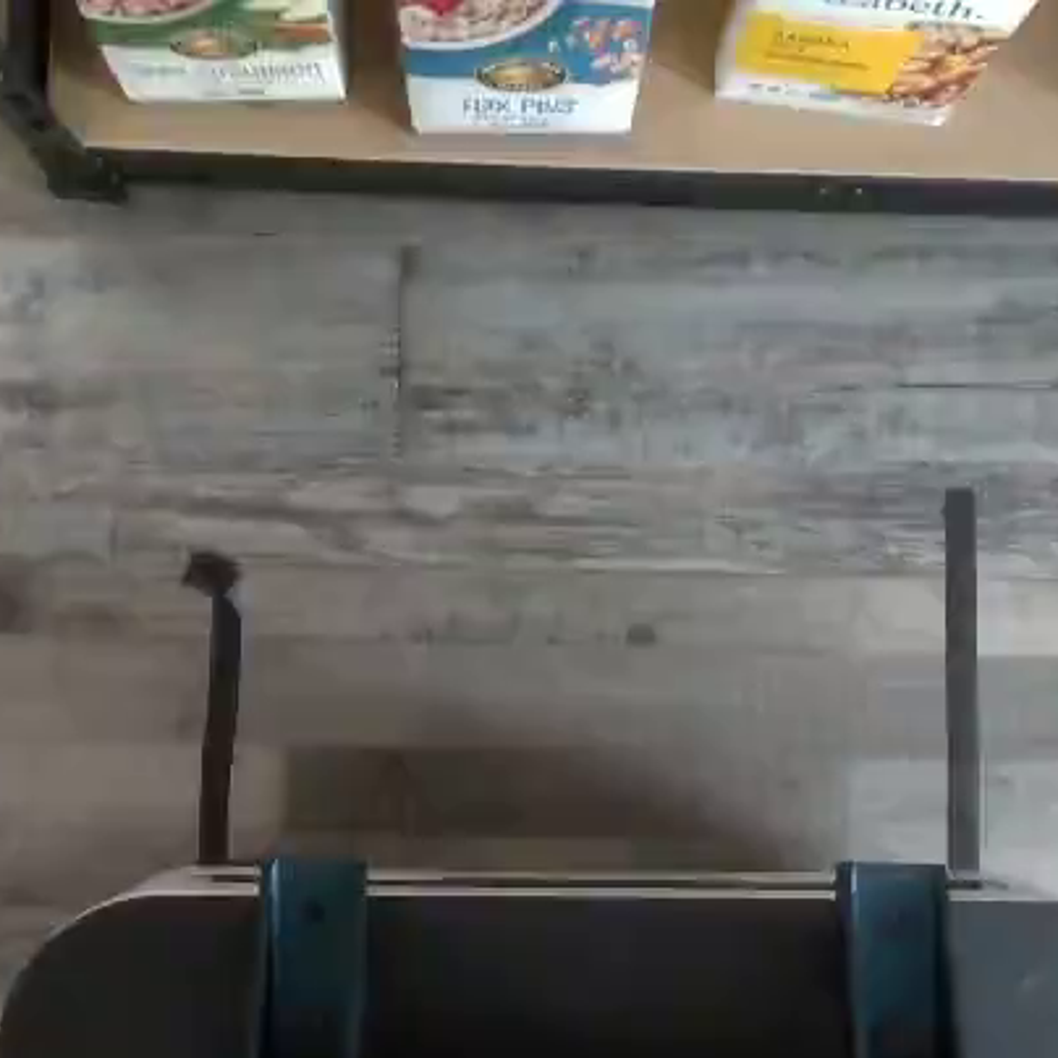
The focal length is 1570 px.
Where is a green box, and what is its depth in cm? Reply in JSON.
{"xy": [216, 51], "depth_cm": 83.9}
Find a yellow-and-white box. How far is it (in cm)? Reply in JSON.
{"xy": [870, 61], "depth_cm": 83.4}
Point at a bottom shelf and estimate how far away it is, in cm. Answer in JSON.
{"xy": [671, 147], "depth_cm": 91.4}
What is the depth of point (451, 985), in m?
0.662
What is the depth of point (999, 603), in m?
0.977
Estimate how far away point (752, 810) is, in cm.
98.0
